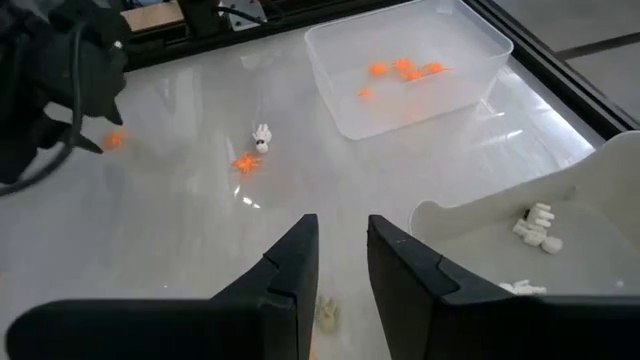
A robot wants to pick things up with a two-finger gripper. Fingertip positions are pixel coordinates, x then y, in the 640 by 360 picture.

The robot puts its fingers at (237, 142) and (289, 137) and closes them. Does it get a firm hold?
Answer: Yes

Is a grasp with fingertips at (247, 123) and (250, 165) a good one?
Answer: No

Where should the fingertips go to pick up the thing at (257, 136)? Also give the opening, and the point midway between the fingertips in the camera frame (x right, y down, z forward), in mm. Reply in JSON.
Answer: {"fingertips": [[245, 141], [280, 140]], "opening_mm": 38, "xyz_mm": [-60, -40, 356]}

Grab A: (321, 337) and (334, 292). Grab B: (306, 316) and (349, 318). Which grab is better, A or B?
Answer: B

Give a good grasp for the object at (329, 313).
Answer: [[305, 313], [350, 314]]

